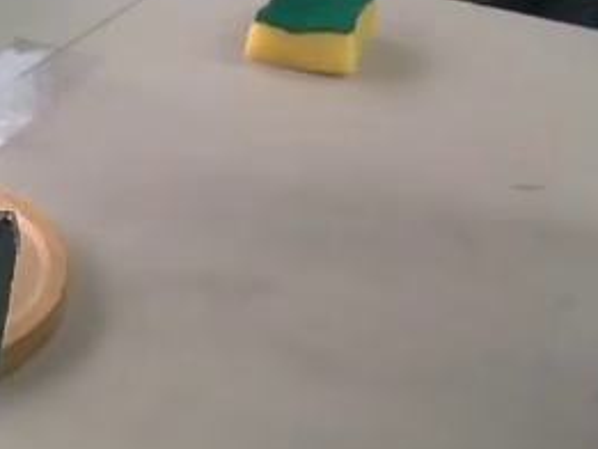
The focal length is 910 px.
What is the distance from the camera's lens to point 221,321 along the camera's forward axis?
0.32 m

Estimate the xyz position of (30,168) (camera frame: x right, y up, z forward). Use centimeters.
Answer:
(-11.8, 2.5, 39.3)

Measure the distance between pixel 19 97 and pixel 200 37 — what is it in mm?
144

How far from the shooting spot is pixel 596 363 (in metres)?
0.33

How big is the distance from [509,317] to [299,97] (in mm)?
200

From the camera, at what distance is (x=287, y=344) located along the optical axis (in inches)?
12.45

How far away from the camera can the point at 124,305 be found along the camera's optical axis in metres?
0.32

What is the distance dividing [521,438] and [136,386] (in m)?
0.12

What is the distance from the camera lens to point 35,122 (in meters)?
0.43

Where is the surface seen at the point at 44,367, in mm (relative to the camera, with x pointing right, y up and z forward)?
(-80, -45, 284)

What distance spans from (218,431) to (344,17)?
0.33 m

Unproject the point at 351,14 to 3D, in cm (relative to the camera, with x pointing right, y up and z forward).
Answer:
(3.1, 12.6, 54.5)

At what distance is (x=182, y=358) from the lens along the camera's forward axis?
300 millimetres

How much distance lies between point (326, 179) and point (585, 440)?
0.17m

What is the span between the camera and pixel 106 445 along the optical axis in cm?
26.2

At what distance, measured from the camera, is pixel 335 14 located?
21.39 inches

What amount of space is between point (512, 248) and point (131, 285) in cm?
16.4

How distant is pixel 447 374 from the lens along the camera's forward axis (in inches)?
12.40
